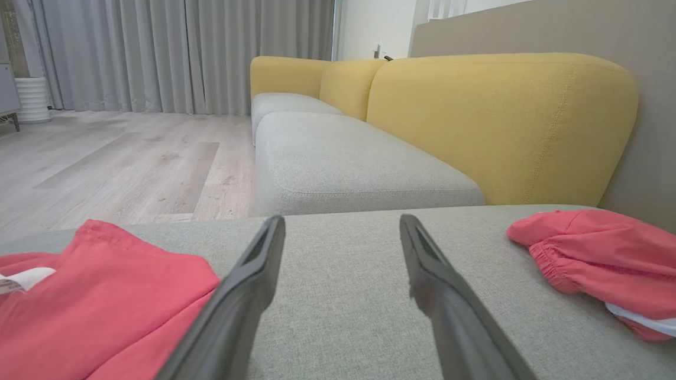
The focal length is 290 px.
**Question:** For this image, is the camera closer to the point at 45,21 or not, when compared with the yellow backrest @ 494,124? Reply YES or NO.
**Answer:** NO

